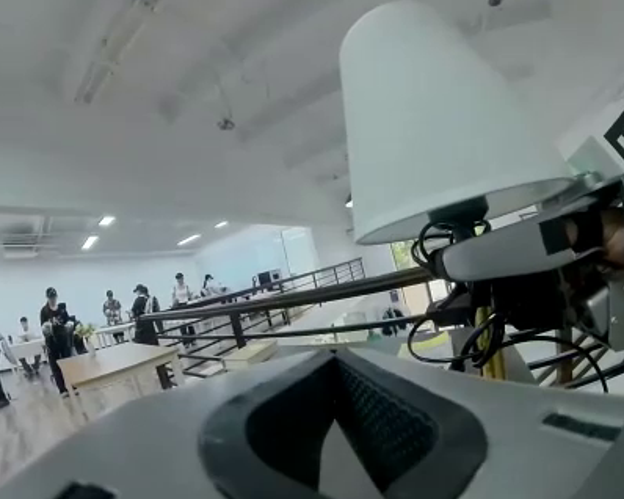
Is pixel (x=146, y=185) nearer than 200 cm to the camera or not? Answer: No
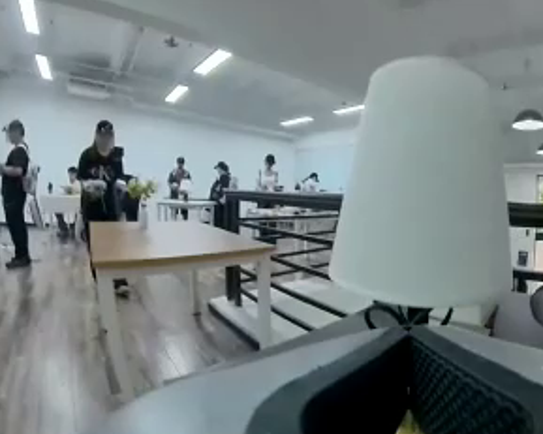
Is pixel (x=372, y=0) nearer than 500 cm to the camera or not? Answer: Yes
